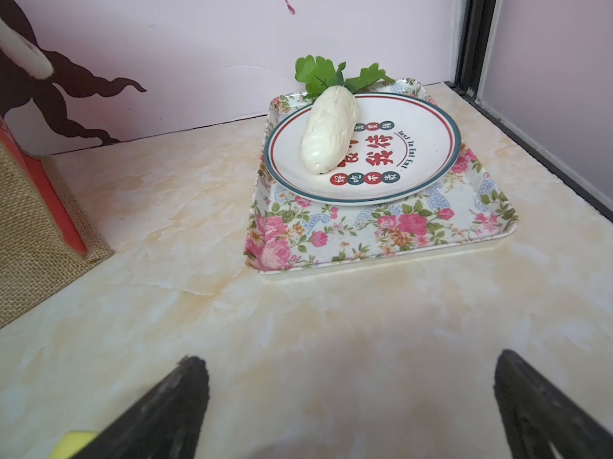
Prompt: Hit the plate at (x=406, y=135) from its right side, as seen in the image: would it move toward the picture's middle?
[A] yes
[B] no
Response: A

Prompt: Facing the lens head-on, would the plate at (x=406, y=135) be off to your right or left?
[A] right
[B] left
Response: B

